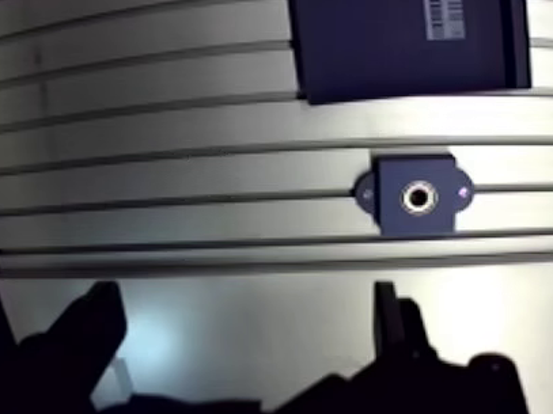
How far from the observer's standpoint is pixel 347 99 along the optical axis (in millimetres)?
459

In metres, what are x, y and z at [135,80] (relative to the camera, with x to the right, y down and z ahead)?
(-0.144, -0.127, 0.503)

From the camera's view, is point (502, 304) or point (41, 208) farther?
point (41, 208)

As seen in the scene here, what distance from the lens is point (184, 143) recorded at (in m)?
0.518

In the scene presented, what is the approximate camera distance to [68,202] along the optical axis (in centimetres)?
55.5

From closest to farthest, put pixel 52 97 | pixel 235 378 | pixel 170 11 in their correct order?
pixel 170 11 < pixel 52 97 < pixel 235 378

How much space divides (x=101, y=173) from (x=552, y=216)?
1.587 ft

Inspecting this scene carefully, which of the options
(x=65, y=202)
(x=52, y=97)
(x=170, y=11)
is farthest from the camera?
(x=65, y=202)

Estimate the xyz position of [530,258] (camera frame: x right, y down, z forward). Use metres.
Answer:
(0.271, 0.054, 0.509)

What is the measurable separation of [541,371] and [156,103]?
534 millimetres

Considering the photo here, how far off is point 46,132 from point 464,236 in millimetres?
464

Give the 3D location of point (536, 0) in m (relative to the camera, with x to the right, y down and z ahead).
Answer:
(0.244, -0.205, 0.430)

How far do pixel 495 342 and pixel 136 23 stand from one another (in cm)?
51.8

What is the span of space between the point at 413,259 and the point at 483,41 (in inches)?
9.26

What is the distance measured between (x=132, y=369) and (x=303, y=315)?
232 mm

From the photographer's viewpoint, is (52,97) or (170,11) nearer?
(170,11)

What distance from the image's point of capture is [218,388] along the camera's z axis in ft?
1.973

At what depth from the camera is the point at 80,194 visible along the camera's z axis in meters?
0.550

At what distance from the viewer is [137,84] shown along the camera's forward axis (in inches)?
19.84

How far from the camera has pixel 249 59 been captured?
485 mm

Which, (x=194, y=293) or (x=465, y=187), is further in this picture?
(x=194, y=293)

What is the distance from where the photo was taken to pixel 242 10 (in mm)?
470

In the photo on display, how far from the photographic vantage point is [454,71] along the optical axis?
0.458 meters
